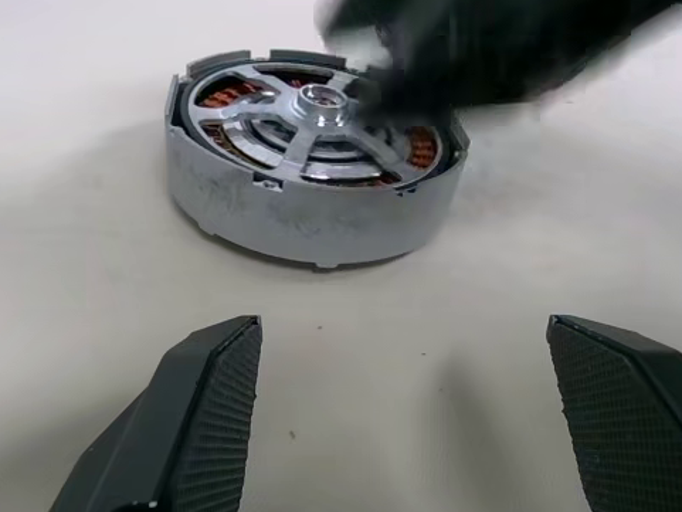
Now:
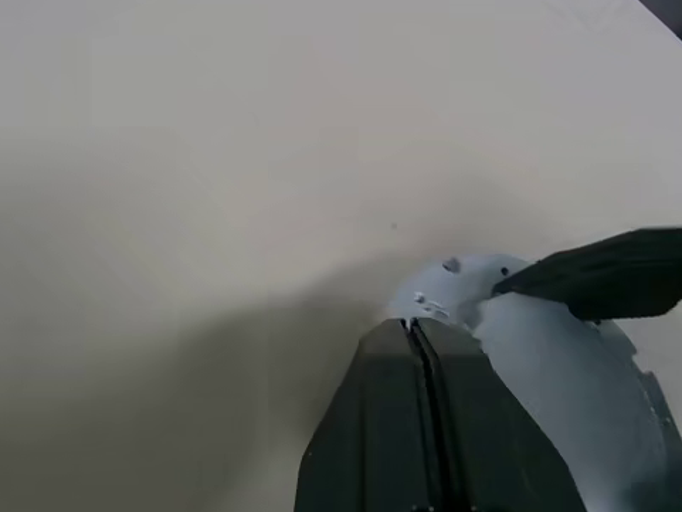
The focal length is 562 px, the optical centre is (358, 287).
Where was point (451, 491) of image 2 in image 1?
on the gripper
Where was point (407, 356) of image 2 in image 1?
on the gripper
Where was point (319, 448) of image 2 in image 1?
on the gripper
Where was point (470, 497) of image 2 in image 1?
on the gripper
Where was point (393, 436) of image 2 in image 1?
on the gripper
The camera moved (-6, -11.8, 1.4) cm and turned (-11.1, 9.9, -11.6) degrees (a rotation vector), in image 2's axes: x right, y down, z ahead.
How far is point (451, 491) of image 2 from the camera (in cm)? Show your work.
Same point in image 1: it moves with the camera, so can't triangulate
Depth: about 5.9 cm
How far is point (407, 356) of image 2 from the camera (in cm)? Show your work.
Same point in image 1: it moves with the camera, so can't triangulate
Depth: about 7.6 cm
